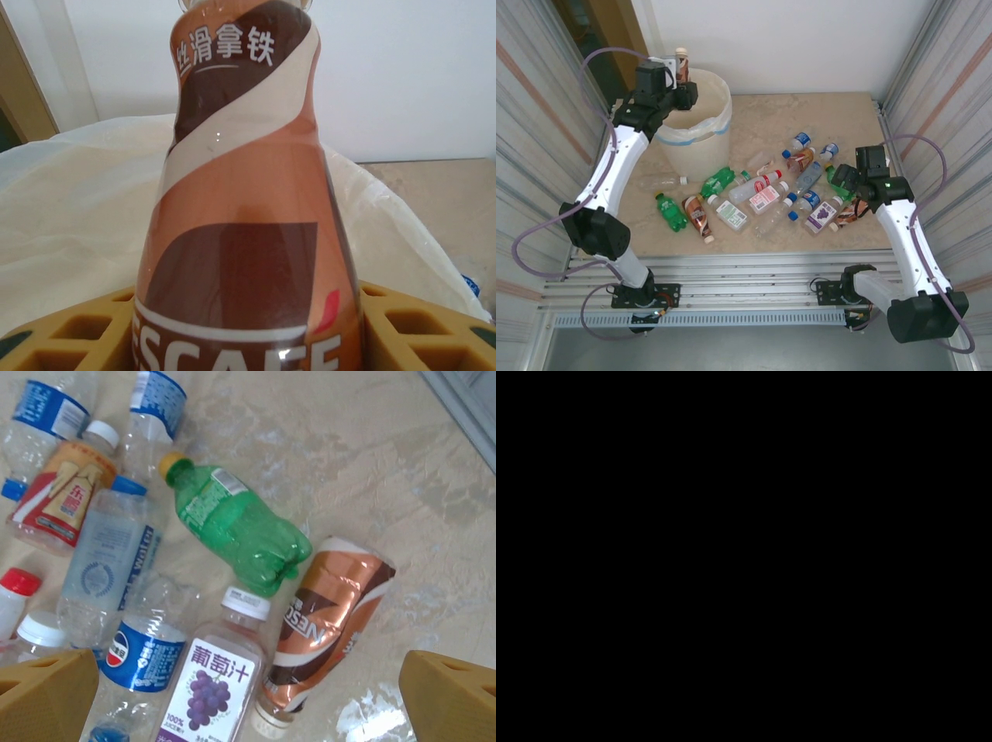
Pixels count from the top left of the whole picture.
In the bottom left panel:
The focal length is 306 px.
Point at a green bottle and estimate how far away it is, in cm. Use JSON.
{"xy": [241, 530], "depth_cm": 23.0}
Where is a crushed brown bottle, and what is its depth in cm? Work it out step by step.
Location: (330, 618)
Edge pixels: (282, 623), (345, 656)
Size in the image = sqrt((345 - 282)**2 + (656 - 623)**2) = 71 px
True size ~ 5.0 cm
Depth = focal length * true size / size in the image = 306 * 5.0 / 71 = 21.5 cm
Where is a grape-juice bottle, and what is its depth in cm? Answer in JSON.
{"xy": [213, 684], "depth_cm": 23.6}
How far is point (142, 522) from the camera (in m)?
0.256
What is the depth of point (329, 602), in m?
0.215
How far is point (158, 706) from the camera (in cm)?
23.8
